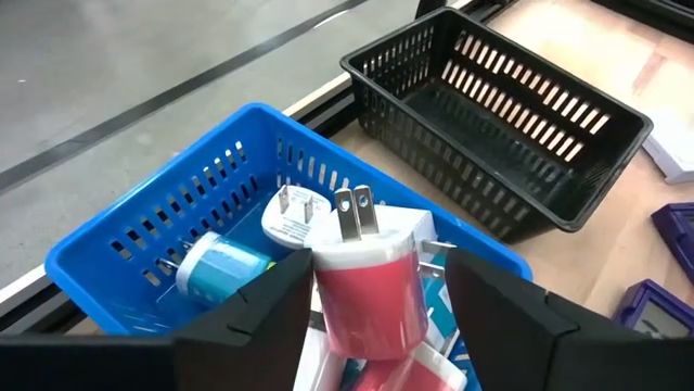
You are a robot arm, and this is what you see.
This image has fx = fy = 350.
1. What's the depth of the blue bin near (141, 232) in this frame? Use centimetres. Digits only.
14.9
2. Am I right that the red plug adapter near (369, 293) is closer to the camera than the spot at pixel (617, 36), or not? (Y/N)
Y
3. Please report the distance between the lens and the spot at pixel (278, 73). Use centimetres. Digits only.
151.6
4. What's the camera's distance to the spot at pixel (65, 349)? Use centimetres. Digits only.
3.4
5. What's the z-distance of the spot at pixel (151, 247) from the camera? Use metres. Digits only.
0.157
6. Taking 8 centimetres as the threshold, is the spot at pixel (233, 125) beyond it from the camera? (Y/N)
Y
